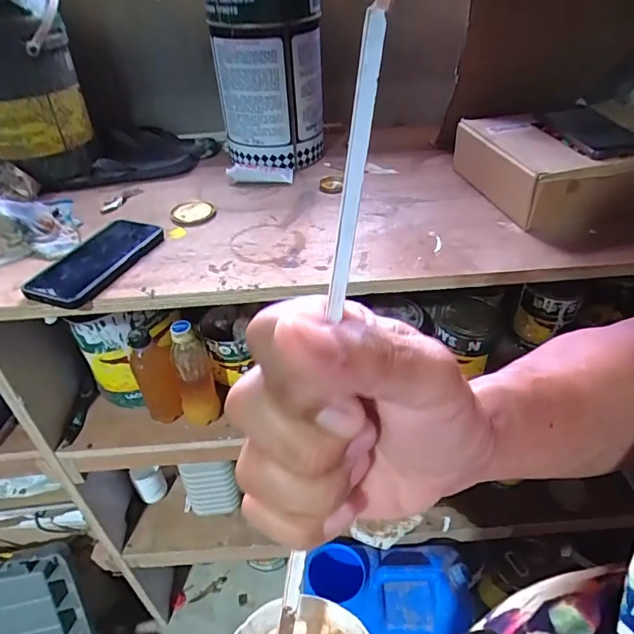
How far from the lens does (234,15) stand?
0.63m

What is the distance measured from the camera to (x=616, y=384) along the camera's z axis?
0.29 meters

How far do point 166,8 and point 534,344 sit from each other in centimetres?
81.0

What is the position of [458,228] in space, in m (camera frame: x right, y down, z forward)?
(0.183, -0.115, 0.613)

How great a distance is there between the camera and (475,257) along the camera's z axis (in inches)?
22.16

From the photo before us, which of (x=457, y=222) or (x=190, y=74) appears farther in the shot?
(x=190, y=74)

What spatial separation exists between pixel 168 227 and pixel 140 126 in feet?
1.20

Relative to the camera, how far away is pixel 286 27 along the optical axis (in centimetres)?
63.7

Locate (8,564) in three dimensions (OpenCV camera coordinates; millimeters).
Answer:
(-577, 464, 886)

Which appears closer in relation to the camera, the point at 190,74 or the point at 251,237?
the point at 251,237

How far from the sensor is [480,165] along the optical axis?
71.6 cm

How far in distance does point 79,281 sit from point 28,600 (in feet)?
2.53

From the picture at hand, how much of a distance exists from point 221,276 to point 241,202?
18.2 centimetres

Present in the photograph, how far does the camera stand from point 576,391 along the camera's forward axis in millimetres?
271

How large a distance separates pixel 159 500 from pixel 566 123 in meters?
1.05

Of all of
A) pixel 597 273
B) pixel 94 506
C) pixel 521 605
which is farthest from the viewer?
pixel 94 506

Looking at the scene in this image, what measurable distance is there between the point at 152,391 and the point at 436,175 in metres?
0.56

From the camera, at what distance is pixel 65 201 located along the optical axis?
27.43 inches

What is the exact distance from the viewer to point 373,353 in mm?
147

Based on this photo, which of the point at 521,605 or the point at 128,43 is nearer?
the point at 521,605

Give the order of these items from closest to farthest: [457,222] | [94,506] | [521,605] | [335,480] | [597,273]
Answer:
[335,480] < [521,605] < [597,273] < [457,222] < [94,506]

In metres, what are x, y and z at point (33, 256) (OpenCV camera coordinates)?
(-0.353, -0.075, 0.590)

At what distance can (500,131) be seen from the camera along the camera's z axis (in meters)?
0.68
